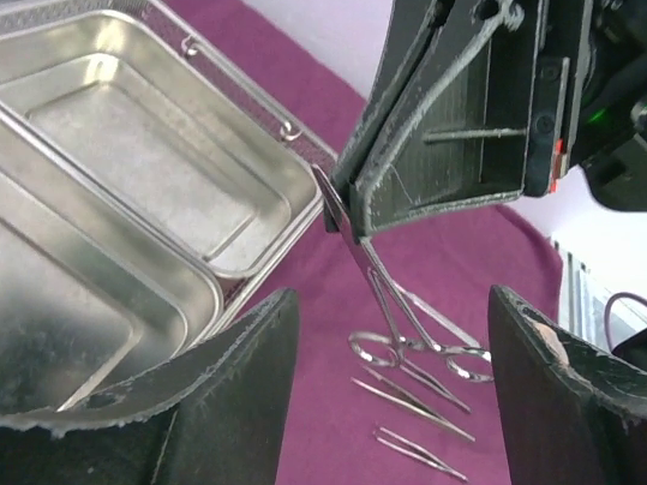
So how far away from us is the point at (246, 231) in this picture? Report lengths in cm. 46 cm
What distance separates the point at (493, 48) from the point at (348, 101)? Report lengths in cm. 51 cm
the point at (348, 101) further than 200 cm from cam nope
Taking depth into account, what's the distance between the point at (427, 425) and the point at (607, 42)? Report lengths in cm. 34 cm
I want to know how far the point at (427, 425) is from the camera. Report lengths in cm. 44 cm
